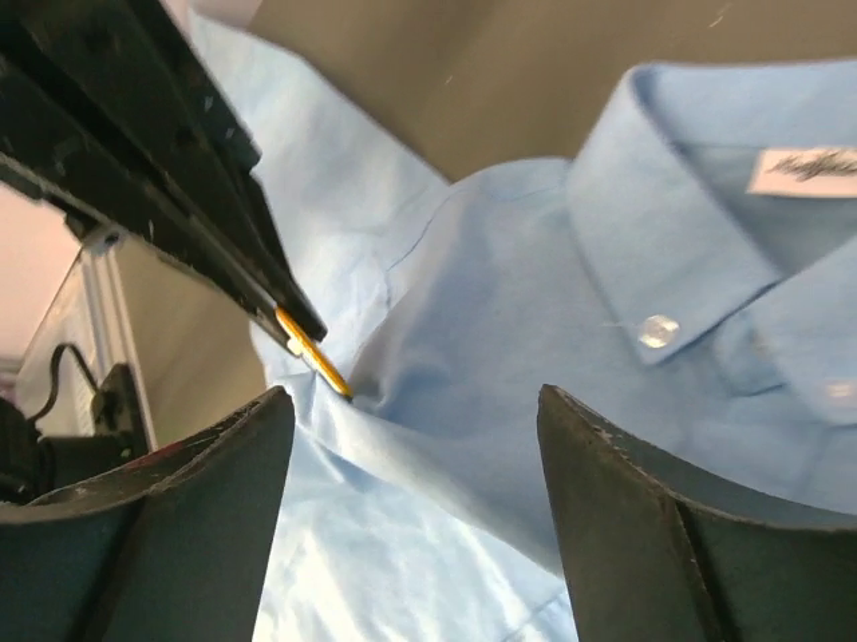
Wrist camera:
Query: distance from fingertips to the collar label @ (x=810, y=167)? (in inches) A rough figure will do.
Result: That's about 6 inches.
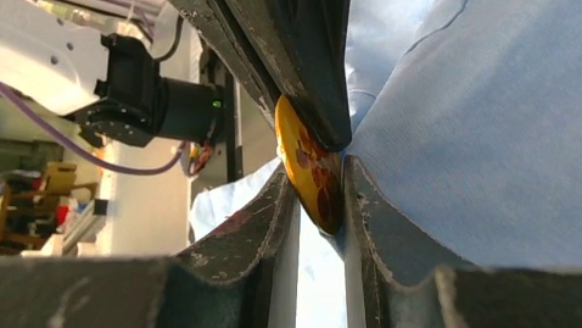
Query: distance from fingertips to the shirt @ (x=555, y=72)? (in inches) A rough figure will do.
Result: That's about 5 inches.
